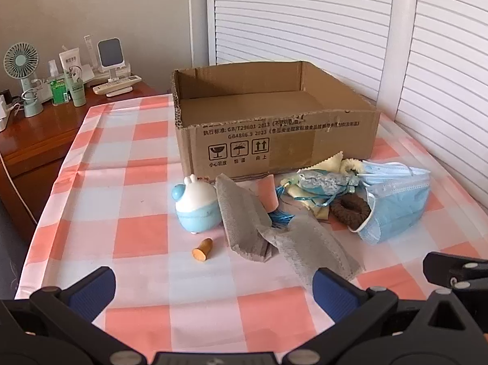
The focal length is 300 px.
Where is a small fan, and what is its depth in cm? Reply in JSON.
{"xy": [20, 58], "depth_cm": 62.4}
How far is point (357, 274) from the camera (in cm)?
24.6
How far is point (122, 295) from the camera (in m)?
0.245
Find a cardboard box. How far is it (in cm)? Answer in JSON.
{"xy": [268, 131], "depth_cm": 32.0}
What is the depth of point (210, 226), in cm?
28.4
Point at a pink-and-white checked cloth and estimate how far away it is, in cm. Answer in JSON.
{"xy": [108, 212], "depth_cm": 32.5}
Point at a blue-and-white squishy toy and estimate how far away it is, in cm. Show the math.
Position in the image: (196, 201)
Edges: (189, 176), (203, 231)
Span in pixels = √((203 - 189)² + (231 - 176)²) = 57 px
True span ≈ 5.3 cm
Depth = focal length × true span / span in pixels = 300 × 5.3 / 57 = 27.9 cm
